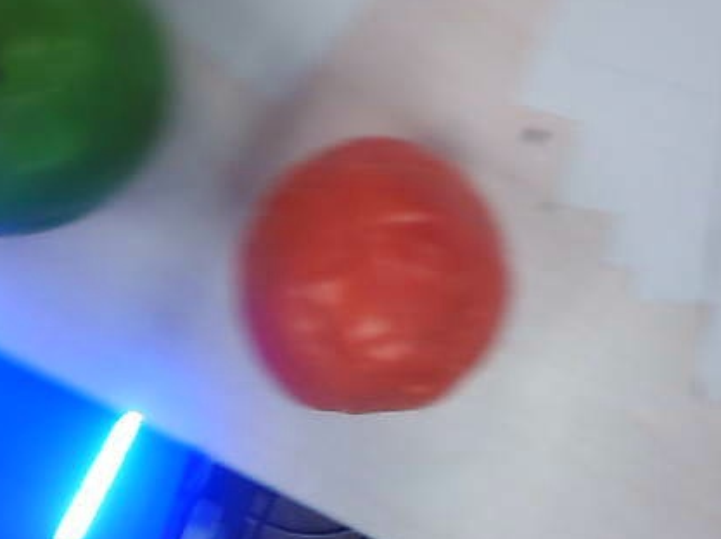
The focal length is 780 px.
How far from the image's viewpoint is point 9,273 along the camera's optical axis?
0.26 meters

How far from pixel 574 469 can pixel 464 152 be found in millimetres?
120

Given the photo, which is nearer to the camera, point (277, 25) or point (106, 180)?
point (106, 180)

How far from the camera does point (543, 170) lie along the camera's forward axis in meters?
0.25

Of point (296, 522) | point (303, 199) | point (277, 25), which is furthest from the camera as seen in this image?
point (296, 522)

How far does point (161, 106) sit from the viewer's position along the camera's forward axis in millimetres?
200

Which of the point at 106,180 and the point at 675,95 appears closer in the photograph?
the point at 106,180

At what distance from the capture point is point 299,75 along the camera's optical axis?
24.6 centimetres

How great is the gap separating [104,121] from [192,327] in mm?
97

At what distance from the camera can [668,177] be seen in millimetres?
253

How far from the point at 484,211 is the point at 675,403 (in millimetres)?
121

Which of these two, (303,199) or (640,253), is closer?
(303,199)

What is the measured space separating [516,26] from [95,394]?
0.606 feet

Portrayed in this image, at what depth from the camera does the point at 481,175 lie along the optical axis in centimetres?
25.3

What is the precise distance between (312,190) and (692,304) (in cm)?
14.2

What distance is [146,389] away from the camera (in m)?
0.27

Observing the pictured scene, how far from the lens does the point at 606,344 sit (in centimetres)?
26.7

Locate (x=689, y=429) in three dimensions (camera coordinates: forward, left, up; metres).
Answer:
(0.275, -0.115, -0.056)

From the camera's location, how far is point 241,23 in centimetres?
24.2

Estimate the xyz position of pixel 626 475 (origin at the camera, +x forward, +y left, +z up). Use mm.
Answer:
(280, -95, -74)

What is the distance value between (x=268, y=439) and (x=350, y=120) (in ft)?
0.38

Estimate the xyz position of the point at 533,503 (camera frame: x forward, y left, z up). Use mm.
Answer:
(283, -62, -85)

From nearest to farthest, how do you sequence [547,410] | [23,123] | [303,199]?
[23,123]
[303,199]
[547,410]
